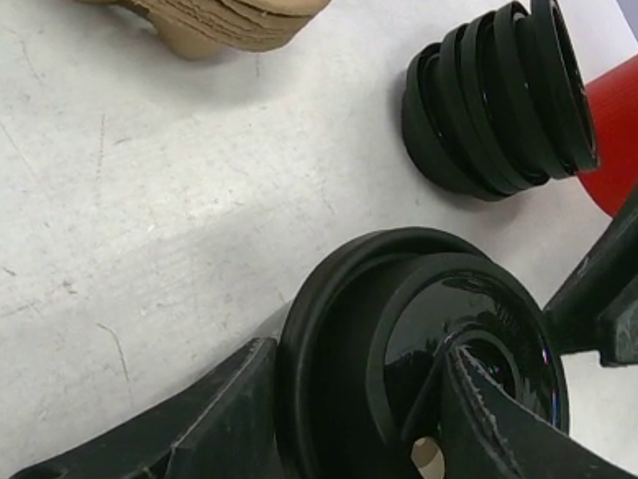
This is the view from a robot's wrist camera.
**Question:** How far is pixel <94, 87> from where the picture was taken, in centimeters? Roughly is fine.
**Answer:** 24

**Question:** Could you estimate how far pixel <56, 325> is from the camera, in centimeters? Roughly is fine.
**Answer:** 21

**Question:** what is distance of pixel <266, 371> to the camera
Report lengths in centimeters. Roughly is fine.
**Answer:** 14

**Question:** What depth would a depth sensor at the camera report for pixel <553, 218>, in centimeters? Roughly is fine.
**Answer:** 39

**Question:** What's the distance to pixel <18, 199> from the camera position, in centimeters? Roughly is fine.
**Answer:** 21

**Question:** What's the camera depth reading for pixel <528, 384>, in centimeters? Roughly is fine.
**Answer:** 16

**Question:** What's the camera depth reading for pixel <281, 422>, in centimeters? Roughly is fine.
**Answer:** 14

